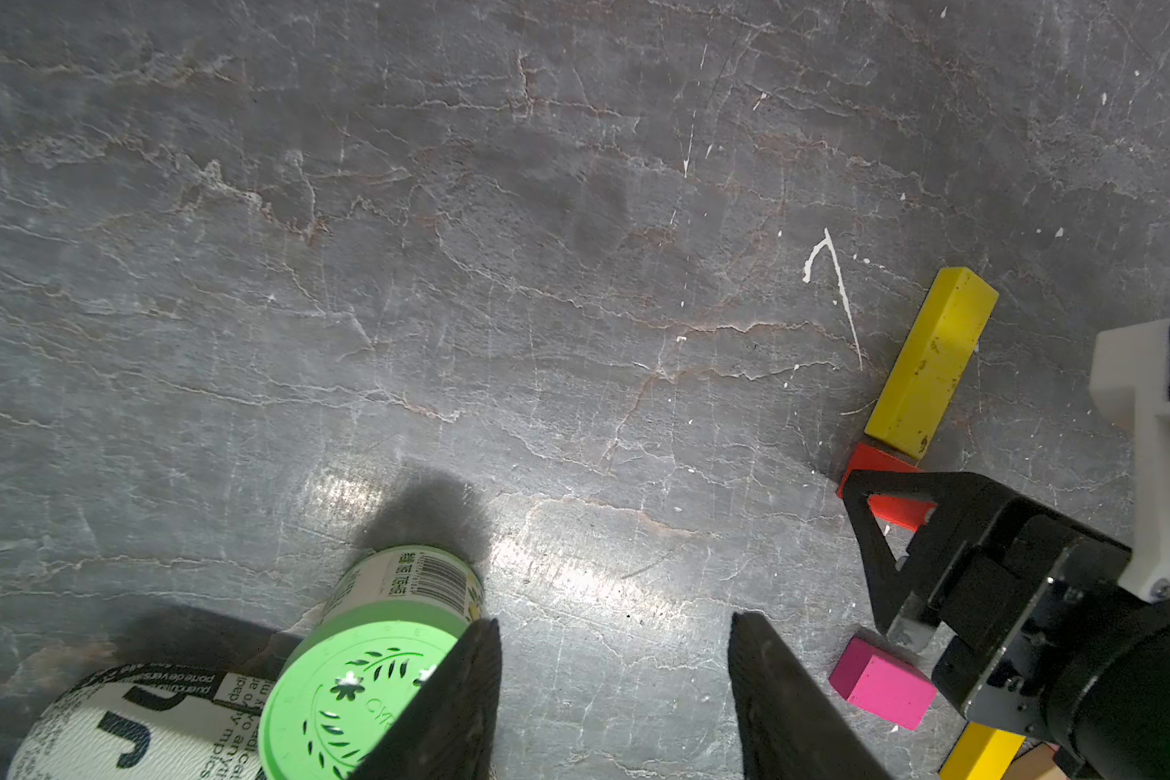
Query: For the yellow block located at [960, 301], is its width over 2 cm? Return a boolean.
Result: true
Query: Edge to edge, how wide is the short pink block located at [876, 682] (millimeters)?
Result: Looks like 32 mm.
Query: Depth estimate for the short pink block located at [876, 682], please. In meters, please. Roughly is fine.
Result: Approximately 0.25 m.
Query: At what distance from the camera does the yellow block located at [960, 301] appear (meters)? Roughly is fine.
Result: Looks like 0.23 m.
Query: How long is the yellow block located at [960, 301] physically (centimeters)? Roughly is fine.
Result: around 9 cm
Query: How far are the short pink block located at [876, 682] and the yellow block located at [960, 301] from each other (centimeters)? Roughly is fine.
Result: Approximately 19 cm.
